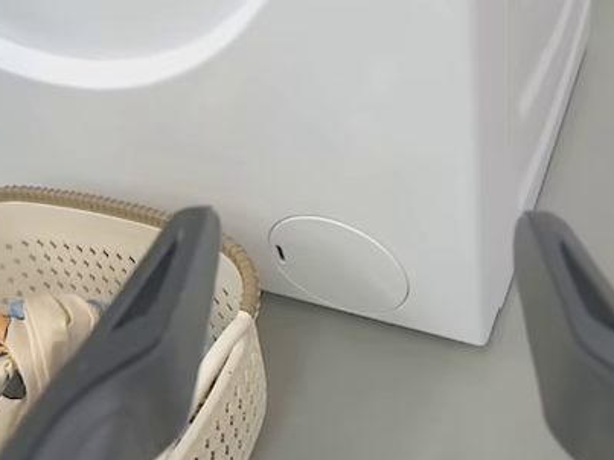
From the camera's viewpoint, the farther of the spot at pixel (174,63) and the spot at pixel (153,369) is the spot at pixel (174,63).
Out of the spot at pixel (23,226) and the spot at pixel (514,73), the one further from the camera is the spot at pixel (23,226).
A straight line from the spot at pixel (299,26) to the spot at pixel (153,369) would be 33cm long.
